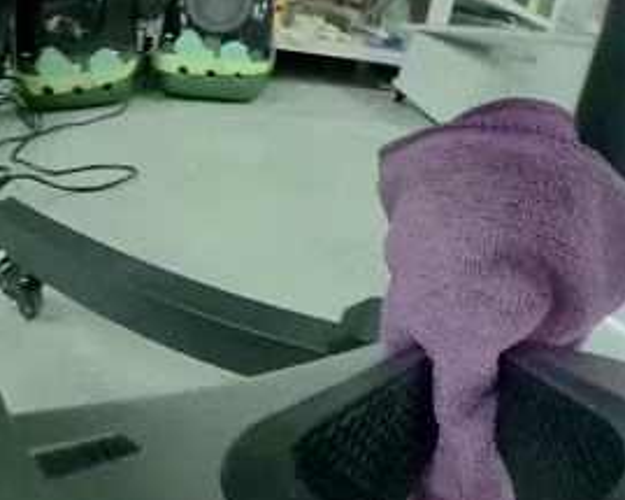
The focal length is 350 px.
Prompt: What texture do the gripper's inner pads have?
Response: The dark pads have a bumpy, grid-like texture.

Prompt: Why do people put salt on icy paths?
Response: To melt the ice

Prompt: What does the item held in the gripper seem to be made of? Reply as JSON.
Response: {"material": "terry-like fabric"}

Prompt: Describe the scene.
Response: A gripper holds up a bunched purple cloth above a pale floor. Behind it are a curved dark bar, a loose black cable and two dark containers with green and yellow bases. White furniture and some clutter sit in the background.

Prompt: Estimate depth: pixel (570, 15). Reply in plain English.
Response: About 158.4 centimeters from the camera.

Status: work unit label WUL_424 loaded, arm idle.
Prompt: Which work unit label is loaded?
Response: WUL_424

